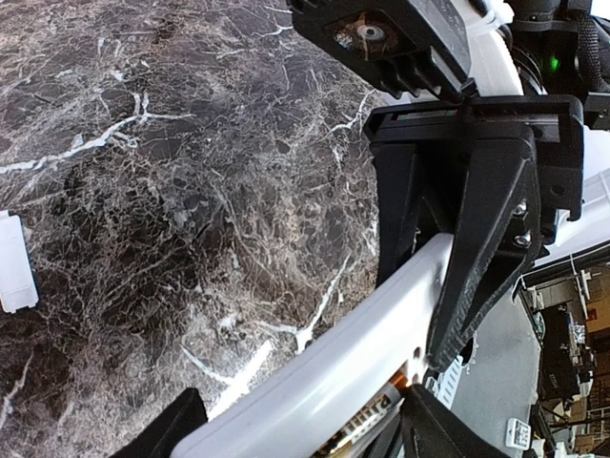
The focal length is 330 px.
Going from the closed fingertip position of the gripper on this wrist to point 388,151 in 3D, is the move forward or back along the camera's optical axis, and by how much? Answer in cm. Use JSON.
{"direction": "forward", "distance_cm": 3.7}

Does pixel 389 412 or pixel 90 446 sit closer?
pixel 389 412

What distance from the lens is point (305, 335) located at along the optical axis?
0.256 metres

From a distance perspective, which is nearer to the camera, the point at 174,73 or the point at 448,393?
the point at 174,73

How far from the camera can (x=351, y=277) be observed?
31.0 centimetres

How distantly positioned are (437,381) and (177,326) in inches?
12.24

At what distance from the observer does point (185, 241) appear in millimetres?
221

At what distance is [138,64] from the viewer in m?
0.240

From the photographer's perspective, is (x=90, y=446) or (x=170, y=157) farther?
(x=170, y=157)

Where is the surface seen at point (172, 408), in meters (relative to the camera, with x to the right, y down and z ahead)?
(-0.034, 0.049, 0.076)

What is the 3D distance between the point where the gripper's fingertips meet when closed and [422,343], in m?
0.042

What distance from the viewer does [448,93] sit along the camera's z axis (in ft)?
0.283

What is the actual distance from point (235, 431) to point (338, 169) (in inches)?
12.65

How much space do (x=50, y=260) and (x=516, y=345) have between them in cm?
75.7

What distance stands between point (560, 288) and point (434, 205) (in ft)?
15.206

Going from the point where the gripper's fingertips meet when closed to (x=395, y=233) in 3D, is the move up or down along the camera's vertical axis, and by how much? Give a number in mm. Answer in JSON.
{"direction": "up", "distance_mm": 53}

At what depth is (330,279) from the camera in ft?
0.962

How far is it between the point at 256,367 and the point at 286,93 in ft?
0.933

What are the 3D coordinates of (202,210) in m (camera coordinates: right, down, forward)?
(-0.071, -0.015, 0.238)

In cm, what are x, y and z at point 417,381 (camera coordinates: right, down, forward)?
(4.0, 5.0, 9.5)

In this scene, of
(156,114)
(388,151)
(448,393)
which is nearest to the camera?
(388,151)

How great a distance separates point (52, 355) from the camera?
0.465ft

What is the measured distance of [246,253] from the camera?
0.817 ft

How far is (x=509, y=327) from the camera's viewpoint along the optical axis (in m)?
0.545

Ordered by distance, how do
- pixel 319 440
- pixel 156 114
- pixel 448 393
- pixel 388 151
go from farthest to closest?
pixel 448 393 > pixel 156 114 > pixel 388 151 > pixel 319 440

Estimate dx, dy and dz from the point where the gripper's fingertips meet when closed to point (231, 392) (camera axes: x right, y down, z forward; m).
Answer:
(-0.047, 0.057, 0.109)

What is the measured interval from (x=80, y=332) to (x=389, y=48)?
0.204m
